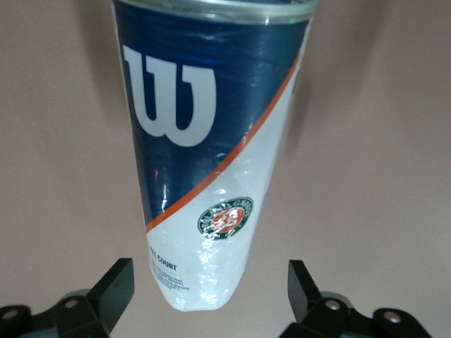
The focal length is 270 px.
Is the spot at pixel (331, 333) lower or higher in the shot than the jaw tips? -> lower
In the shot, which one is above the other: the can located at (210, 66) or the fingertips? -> the can located at (210, 66)
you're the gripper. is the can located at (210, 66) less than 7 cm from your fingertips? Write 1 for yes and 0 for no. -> 0
